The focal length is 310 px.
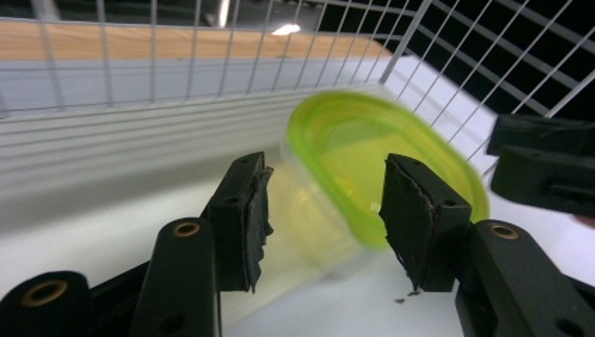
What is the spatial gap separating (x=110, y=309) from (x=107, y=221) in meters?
0.103

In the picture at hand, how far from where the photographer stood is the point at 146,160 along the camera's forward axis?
0.178m

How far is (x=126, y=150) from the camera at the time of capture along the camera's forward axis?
0.178 meters

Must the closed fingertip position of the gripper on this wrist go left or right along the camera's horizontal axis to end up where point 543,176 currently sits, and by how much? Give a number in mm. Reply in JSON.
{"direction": "right", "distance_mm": 93}

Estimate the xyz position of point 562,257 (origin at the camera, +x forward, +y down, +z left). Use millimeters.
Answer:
(269, 79, -236)

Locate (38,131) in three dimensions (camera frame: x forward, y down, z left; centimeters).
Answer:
(16.8, -2.1, 14.4)

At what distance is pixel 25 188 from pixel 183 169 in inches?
2.87

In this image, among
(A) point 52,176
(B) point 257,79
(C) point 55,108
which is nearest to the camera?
(A) point 52,176

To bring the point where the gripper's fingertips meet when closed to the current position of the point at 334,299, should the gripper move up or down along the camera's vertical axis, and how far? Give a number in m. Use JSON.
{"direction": "down", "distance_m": 0.068}

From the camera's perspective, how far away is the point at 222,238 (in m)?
0.076

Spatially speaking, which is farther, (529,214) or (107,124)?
(529,214)

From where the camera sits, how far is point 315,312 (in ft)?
0.543

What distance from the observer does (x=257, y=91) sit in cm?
26.4

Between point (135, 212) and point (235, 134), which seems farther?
point (235, 134)

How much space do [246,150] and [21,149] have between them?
0.121m

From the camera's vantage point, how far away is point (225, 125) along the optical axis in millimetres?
222

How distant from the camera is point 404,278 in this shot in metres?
0.200

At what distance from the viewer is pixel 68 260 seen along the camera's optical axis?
131 millimetres

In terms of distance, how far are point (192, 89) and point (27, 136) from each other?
109mm

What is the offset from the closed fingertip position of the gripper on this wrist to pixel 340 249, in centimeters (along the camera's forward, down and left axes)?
(7.1, 4.1, -1.6)

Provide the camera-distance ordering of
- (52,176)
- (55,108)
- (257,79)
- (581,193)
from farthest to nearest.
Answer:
(257,79) > (55,108) > (52,176) > (581,193)

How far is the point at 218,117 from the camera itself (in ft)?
0.739

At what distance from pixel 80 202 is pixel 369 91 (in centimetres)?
28.0

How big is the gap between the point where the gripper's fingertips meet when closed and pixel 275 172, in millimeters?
98

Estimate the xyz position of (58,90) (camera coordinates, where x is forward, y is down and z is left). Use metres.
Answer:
(0.193, -0.050, 0.153)

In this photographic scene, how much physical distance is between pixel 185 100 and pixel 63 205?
4.33 inches

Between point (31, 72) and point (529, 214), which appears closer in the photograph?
point (31, 72)
